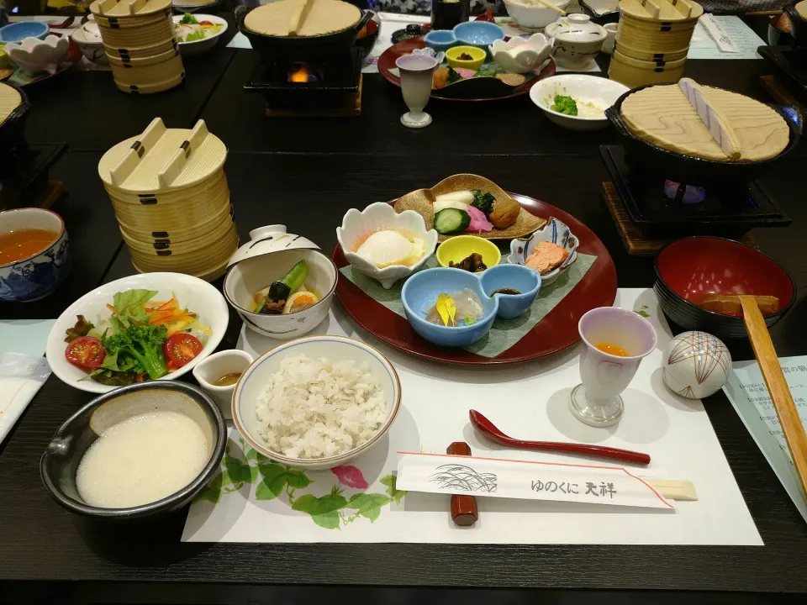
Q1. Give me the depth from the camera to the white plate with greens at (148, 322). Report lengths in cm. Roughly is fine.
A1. 61 cm

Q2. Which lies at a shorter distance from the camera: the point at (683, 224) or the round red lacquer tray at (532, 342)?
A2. the round red lacquer tray at (532, 342)

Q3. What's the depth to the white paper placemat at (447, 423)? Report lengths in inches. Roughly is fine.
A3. 23 in

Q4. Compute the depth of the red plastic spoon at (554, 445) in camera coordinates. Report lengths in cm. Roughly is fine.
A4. 55 cm

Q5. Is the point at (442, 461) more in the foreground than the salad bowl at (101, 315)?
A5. yes

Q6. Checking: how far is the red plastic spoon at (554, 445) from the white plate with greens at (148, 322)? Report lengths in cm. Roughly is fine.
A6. 36 cm

